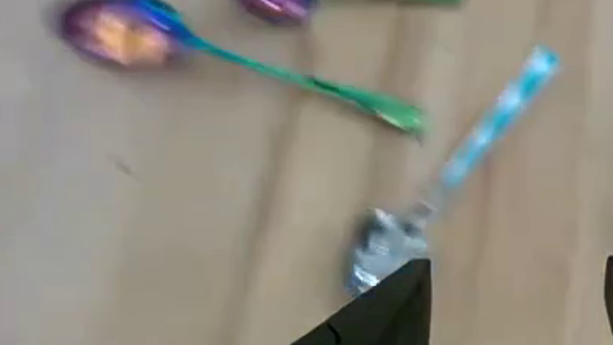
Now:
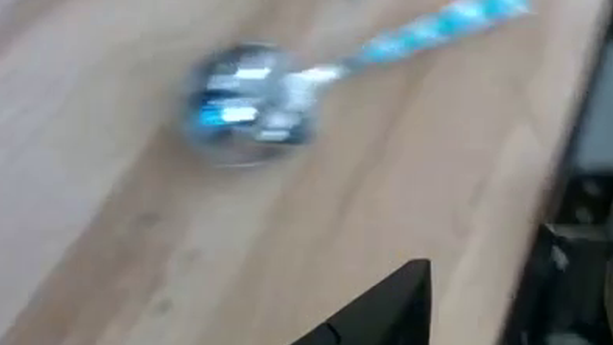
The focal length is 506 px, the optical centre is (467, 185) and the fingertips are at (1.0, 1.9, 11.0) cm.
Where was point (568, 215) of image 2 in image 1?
out of view
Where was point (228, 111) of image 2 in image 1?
[370, 273]
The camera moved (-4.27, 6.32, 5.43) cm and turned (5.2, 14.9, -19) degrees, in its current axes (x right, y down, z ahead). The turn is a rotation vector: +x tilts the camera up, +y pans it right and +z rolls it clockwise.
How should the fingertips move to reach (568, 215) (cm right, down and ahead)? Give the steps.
Match in image 1: out of view, so can't triangulate
Estimated depth ≈ 27.5 cm
Right of the camera = (x − centre x) × depth ÷ focal length = (568 − 467) × 27.5 ÷ 506 = 5.5 cm
Down from the camera = (y − centre y) × depth ÷ focal length = (215 − 185) × 27.5 ÷ 506 = 1.6 cm
Offset = (right, down, depth) − fingertips = (5.5, 1.6, 27.5) − (1.0, 1.9, 11.0) = (4.5, -0.3, 16.5) cm
Between the fingers? no
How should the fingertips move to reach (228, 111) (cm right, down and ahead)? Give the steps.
Match in image 1: (370, 273)
Lens distortion: small
Corrected for the turn = (370, 273) rotated by (-5.2, -14.9, 19) degrees = (187, 267)
Parallax in y = 267 − 111 = 156 px
Pixels from centre = 267 − 185 = 82 px
Depth = (focal length × move down − pixels from centre × move ahead) ÷ parallax = (506 × 6.32 − 82 × 5.43) ÷ 156 = (3197.92 − 445.26) ÷ 156 = 2752.66 ÷ 156 = 17.6 cm
Right of the camera = (x − centre x) × depth ÷ focal length = (228 − 467) × 17.6 ÷ 506 = -8.3 cm
Down from the camera = (y − centre y) × depth ÷ focal length = (111 − 185) × 17.6 ÷ 506 = -2.6 cm
Offset = (right, down, depth) − fingertips = (-8.3, -2.6, 17.6) − (1.0, 1.9, 11.0) = (-9.3, -4.5, 6.6) cm
Between the fingers? no
